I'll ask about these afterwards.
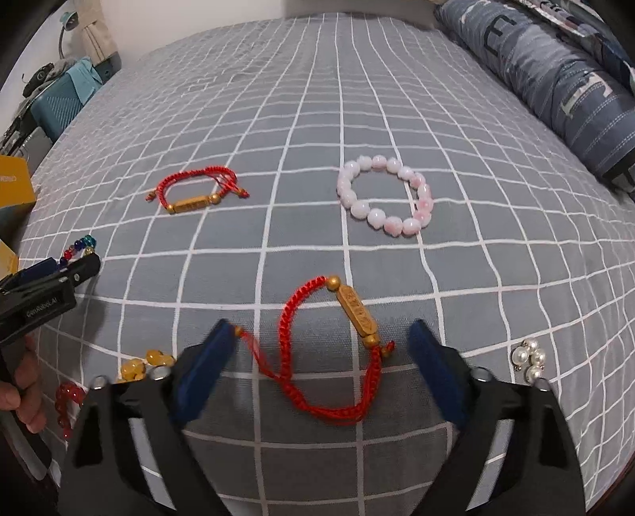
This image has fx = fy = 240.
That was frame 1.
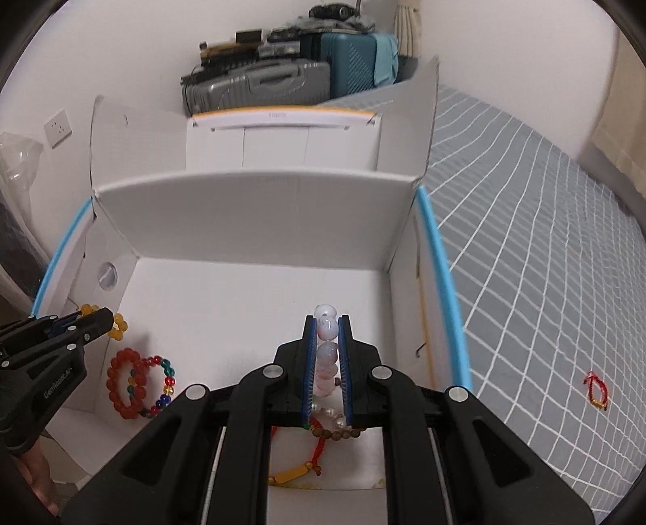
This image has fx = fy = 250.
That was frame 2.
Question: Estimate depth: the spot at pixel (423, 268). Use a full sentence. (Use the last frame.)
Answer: The estimated depth of the spot at pixel (423, 268) from the camera is 16.0 centimetres.

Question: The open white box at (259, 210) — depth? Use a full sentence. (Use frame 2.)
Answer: The z-distance from the camera to the open white box at (259, 210) is 20.7 centimetres.

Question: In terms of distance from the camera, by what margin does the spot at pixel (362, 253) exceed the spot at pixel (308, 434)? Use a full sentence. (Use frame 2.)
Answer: Relative to the spot at pixel (308, 434), the spot at pixel (362, 253) is further back by 7.7 centimetres.

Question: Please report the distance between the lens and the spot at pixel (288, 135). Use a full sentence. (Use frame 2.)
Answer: The photo places the spot at pixel (288, 135) at a depth of 37.1 centimetres.

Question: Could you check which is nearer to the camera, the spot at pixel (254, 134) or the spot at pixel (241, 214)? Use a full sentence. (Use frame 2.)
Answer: Comparing the spot at pixel (254, 134) with the spot at pixel (241, 214), the nearer to the camera is the spot at pixel (241, 214).

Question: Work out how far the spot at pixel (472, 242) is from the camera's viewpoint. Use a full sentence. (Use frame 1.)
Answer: The spot at pixel (472, 242) appears at a camera distance of 14.8 centimetres.

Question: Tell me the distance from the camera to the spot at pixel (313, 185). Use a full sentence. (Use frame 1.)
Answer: The spot at pixel (313, 185) appears at a camera distance of 17.6 centimetres.

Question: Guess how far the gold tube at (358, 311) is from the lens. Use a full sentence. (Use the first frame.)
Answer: The gold tube at (358, 311) appears at a camera distance of 12.3 centimetres.

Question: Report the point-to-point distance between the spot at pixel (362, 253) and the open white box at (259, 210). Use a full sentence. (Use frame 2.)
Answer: A straight line from the spot at pixel (362, 253) to the open white box at (259, 210) would be 10.9 centimetres long.

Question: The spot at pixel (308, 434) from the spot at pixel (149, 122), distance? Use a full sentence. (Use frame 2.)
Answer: Measured in 3D, the distance from the spot at pixel (308, 434) to the spot at pixel (149, 122) is 43.6 centimetres.

